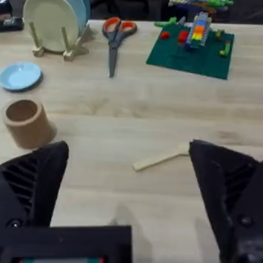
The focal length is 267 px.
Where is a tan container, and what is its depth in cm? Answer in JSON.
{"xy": [28, 123], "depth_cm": 37.3}
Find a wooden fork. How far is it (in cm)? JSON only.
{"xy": [162, 158], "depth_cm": 39.2}
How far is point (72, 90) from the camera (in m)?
0.494
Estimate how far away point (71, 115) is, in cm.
45.4
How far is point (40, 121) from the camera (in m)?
0.386
